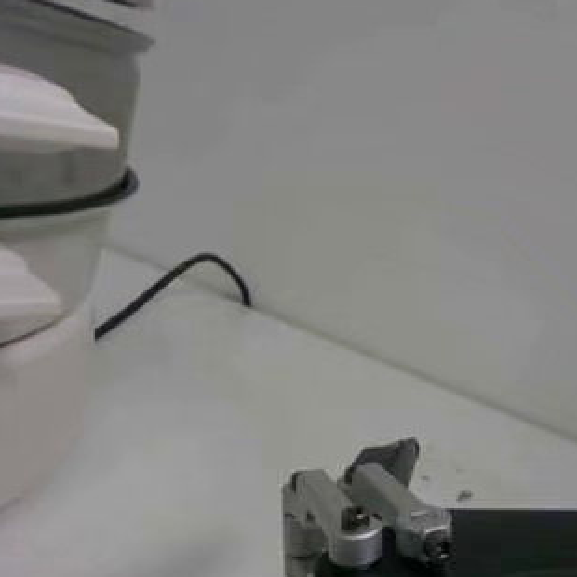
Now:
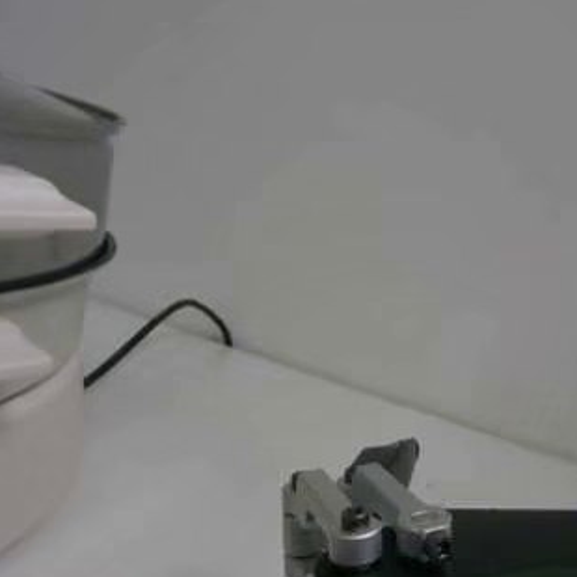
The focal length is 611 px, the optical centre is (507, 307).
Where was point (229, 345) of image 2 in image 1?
[248, 305]
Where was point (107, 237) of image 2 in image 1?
[128, 172]
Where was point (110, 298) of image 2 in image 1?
[126, 248]
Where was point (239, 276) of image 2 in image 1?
[262, 233]
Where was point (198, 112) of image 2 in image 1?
[229, 55]
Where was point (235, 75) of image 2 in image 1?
[271, 17]
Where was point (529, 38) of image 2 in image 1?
out of view
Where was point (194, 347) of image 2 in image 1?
[212, 304]
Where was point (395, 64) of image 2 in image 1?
[444, 14]
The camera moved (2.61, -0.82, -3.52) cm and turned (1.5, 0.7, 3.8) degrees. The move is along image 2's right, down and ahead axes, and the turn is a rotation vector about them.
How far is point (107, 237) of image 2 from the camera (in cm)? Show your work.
Same point in image 1: (128, 172)
Lens distortion: small
Corrected for the turn = (128, 172) rotated by (-1.5, -0.7, -3.8) degrees = (112, 213)
Disparity in y = 213 - 237 = -24 px
Pixels from centre = 213 - 307 = -94 px
Depth = (focal length * move down - pixels from centre * move ahead) / disparity = (611 * (-0.82) - (-94) * (-3.52)) / (-24) = (-501.02 - 330.88) / (-24) = -831.9 / (-24) = 34.7 cm
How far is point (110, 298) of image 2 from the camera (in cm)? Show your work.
Same point in image 1: (126, 248)
Lens distortion: small
Corrected for the turn = (126, 248) rotated by (-1.5, -0.7, -3.8) degrees = (114, 289)
Disparity in y = 289 - 298 = -9 px, too small to triangulate
Depth: about 65.8 cm
